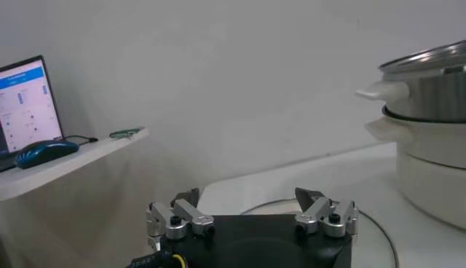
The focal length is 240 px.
Question: What's the depth of the blue mouse seen at (44,151) in this frame?
Answer: 430 millimetres

Question: Give me the direct distance from the laptop seen at (30,121) to the lid seen at (432,61).
Answer: 876 millimetres

Question: Before I go further, how long is the handle seen at (387,91)?
Answer: 75 millimetres

Question: Which one is less deep in the scene, the laptop seen at (30,121) or the handle seen at (387,91)?
Answer: the handle

